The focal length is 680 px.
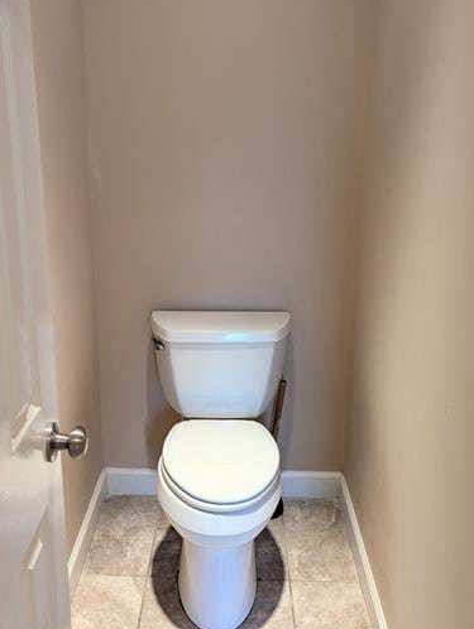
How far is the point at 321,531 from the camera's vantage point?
7.70 feet

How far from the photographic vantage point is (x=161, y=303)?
2.29 metres

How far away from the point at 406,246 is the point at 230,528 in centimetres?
84

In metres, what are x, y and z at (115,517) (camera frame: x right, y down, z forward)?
(-0.43, 0.72, 2.40)

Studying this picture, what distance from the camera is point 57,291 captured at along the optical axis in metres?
1.82

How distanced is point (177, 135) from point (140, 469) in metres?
1.21

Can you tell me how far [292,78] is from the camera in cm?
208

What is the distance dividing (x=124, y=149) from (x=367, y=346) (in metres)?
0.98

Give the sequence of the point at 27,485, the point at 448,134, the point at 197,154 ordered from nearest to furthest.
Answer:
the point at 27,485, the point at 448,134, the point at 197,154

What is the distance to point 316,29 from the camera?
2033 mm

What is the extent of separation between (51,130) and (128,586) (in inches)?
53.5

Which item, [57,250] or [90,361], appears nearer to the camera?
[57,250]

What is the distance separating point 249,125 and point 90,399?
103 centimetres

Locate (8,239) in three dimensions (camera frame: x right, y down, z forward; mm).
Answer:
(-304, -100, 890)

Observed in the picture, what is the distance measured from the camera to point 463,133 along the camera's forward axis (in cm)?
122

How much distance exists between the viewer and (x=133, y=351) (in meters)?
2.35

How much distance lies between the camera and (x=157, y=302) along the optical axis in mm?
2288

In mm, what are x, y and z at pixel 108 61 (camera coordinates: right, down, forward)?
(-397, -781, 2055)

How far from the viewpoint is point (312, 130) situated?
2123mm

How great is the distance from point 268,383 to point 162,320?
1.31 feet

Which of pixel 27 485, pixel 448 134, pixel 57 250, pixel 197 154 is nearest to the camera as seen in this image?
pixel 27 485

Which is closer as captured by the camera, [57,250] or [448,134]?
[448,134]

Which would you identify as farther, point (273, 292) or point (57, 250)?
point (273, 292)
